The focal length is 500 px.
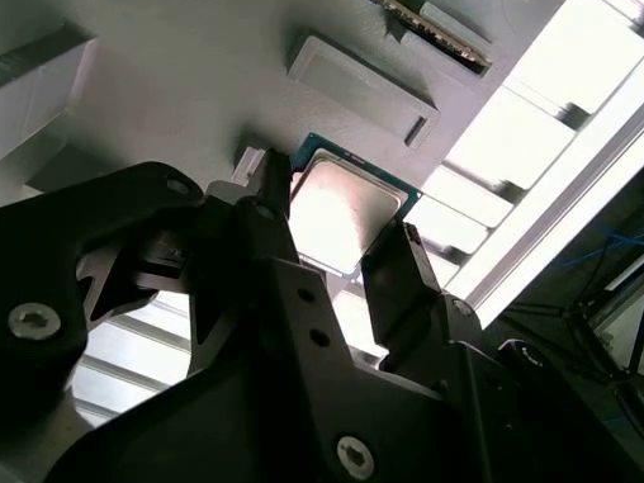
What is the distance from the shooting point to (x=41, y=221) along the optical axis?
81mm

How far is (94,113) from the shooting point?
0.198 meters

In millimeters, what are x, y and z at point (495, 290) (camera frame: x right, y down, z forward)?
(88, 25, 260)

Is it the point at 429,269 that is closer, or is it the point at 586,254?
the point at 429,269

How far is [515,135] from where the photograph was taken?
216mm

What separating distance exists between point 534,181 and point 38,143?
21.6 centimetres

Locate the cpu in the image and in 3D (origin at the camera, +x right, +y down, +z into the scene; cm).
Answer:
(349, 200), at (0.8, -1.2, 14.5)

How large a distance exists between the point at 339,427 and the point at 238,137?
159 mm

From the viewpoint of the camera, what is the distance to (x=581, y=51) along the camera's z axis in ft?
0.652

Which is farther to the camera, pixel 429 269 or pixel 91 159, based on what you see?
pixel 91 159

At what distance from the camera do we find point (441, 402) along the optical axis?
90 millimetres

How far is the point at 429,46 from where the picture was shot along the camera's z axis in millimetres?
165

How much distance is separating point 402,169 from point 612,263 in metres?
1.249

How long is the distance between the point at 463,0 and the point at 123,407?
0.284 m

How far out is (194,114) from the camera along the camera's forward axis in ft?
0.655

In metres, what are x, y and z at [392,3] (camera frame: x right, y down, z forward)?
(0.022, -0.074, 0.158)

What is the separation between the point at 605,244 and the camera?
126.3 cm
